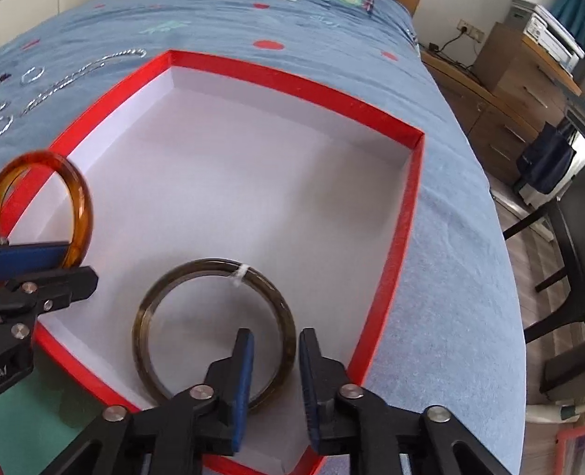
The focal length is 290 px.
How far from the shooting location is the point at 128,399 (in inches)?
3.71

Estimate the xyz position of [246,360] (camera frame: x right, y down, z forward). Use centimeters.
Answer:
(-1.6, 4.3, 9.3)

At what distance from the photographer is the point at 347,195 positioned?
0.179 m

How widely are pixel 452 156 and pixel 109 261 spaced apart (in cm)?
32.7

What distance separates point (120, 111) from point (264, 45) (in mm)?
268

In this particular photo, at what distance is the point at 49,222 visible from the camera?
0.130 metres

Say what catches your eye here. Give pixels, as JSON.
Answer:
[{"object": "dark brown bangle", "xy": [215, 334]}]

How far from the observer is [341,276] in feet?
0.482

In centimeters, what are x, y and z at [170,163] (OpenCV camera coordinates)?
(-7.8, -4.9, 16.9)

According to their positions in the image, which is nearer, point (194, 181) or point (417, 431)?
point (417, 431)

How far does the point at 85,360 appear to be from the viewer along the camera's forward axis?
98 mm

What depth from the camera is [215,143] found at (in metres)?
0.185

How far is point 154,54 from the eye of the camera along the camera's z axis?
10.80 inches

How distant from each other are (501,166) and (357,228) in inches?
66.25

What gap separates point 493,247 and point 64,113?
405 millimetres

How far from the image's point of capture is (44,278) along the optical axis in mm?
84

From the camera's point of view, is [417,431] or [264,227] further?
[264,227]

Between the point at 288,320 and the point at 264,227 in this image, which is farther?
the point at 264,227
